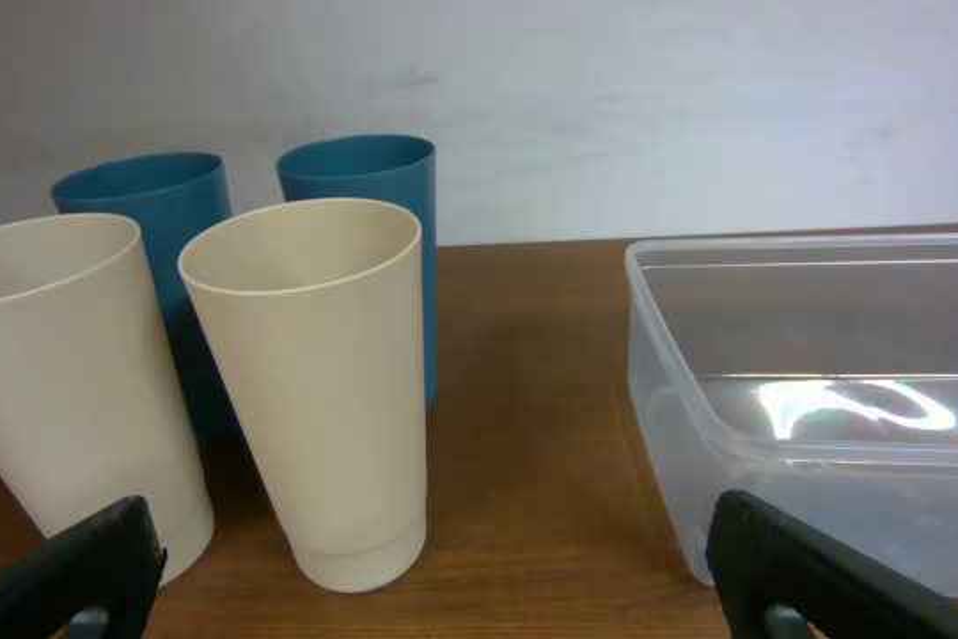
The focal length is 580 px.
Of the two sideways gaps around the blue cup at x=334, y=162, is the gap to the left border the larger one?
no
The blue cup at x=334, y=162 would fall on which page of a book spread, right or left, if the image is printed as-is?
left
